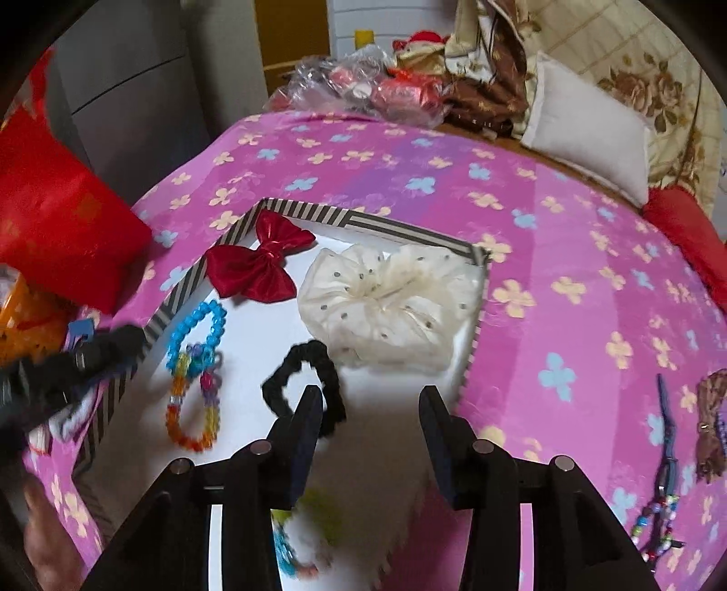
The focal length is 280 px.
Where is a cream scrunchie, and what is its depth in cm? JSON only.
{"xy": [400, 308], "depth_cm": 17.4}
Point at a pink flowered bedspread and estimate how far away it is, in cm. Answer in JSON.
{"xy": [594, 304], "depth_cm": 21.5}
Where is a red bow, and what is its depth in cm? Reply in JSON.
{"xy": [256, 276], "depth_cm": 21.7}
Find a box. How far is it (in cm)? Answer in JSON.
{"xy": [369, 473], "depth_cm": 15.2}
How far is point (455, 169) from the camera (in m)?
0.349
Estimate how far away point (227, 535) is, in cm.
4.2
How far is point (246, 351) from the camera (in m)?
0.199
